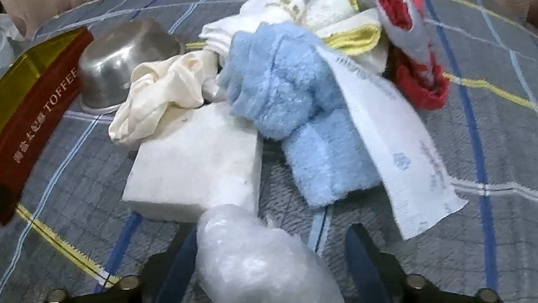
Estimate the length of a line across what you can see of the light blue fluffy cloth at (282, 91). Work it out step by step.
Physical size ≈ 9.1 cm
Opposite edges: (257, 29), (330, 204)
Apparent size = √((330 − 257)² + (204 − 29)²) = 190 px
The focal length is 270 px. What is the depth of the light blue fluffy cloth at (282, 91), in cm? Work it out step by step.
Distance from the camera = focal length × physical size / apparent size = 270 × 9.1 / 190 = 12.9 cm
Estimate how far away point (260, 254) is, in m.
0.093
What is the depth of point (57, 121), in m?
0.211
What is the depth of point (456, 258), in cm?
11.3
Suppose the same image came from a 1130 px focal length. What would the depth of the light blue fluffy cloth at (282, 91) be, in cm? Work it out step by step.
Distance from the camera = focal length × physical size / apparent size = 1130 × 9.1 / 190 = 54.1 cm
